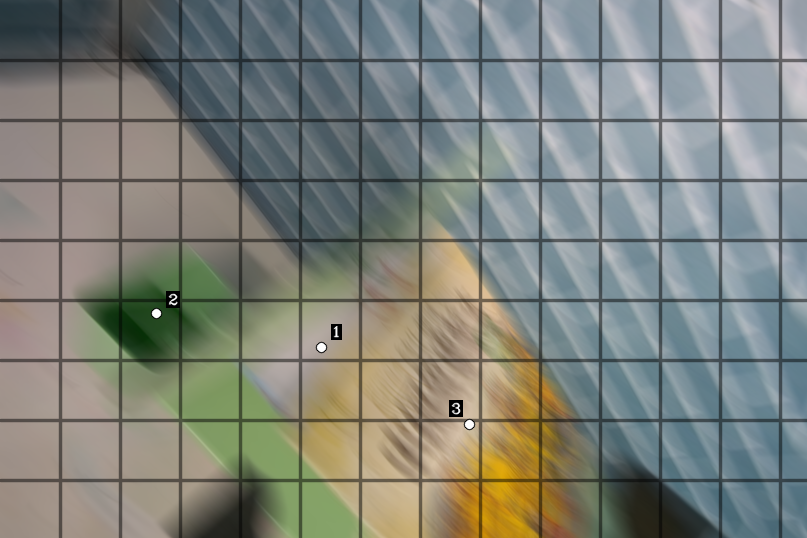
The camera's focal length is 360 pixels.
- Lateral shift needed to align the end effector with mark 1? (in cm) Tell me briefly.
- Close to 5.8cm to the left.
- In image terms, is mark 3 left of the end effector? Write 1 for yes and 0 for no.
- 0
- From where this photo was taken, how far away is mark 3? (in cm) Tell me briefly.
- Estimated at 24.1cm.
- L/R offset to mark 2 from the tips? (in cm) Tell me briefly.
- Roughly 27.9cm to the left.
